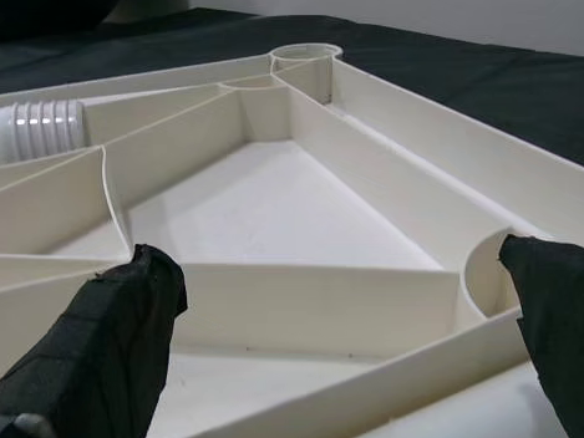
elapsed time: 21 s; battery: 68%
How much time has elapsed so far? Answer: 21 seconds have elapsed.
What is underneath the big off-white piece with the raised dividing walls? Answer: a dark cloth
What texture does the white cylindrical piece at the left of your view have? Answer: It has raised ridges running around it.
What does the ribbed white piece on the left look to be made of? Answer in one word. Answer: Plastic
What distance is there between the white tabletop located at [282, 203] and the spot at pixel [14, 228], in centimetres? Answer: 11.9 cm.
